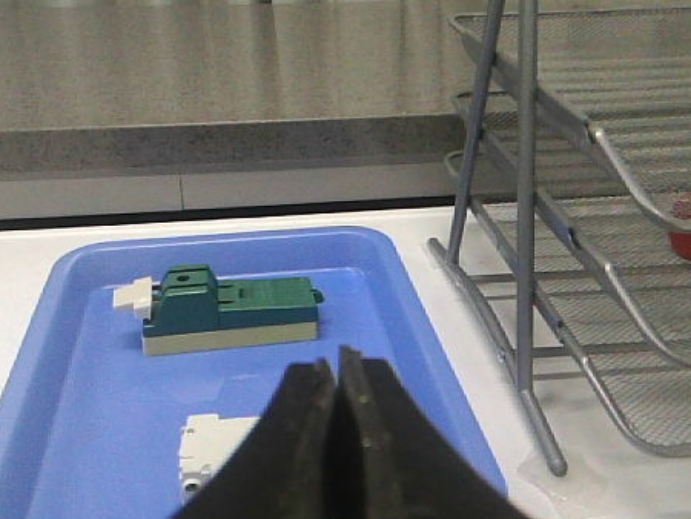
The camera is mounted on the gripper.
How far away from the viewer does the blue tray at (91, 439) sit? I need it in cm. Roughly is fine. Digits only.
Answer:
44
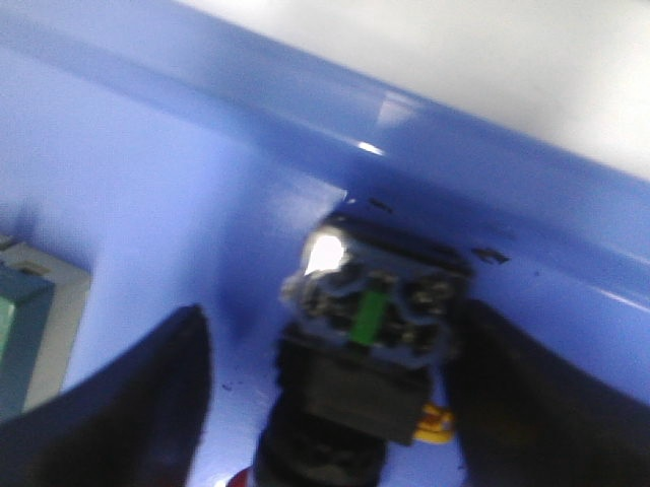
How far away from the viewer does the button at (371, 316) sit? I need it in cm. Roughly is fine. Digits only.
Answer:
10
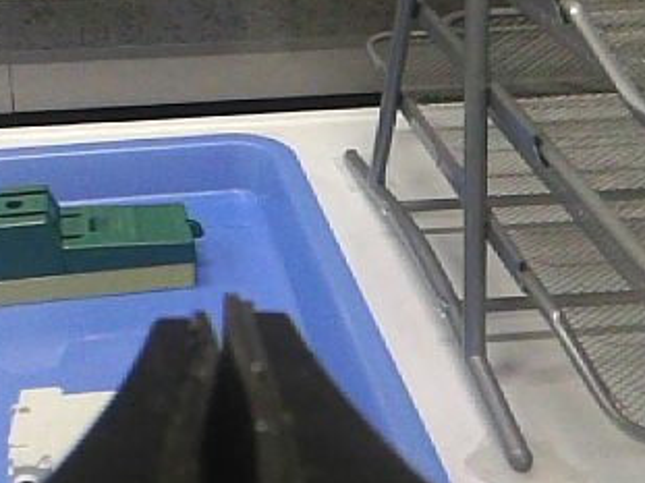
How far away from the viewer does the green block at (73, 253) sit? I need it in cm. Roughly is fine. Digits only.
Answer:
50
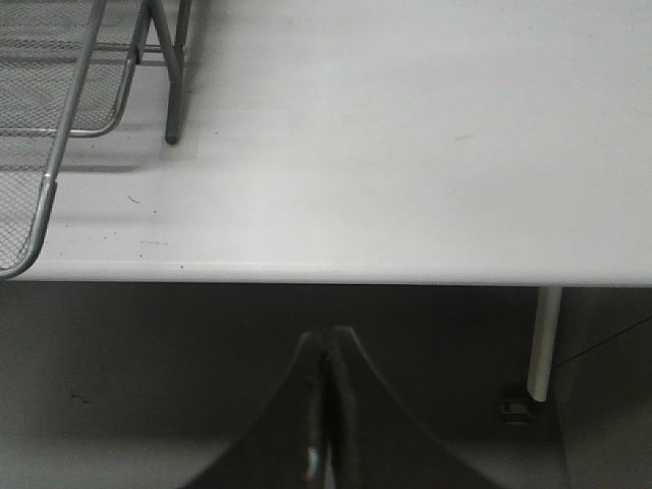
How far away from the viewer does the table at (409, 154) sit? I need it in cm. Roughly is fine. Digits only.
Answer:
42
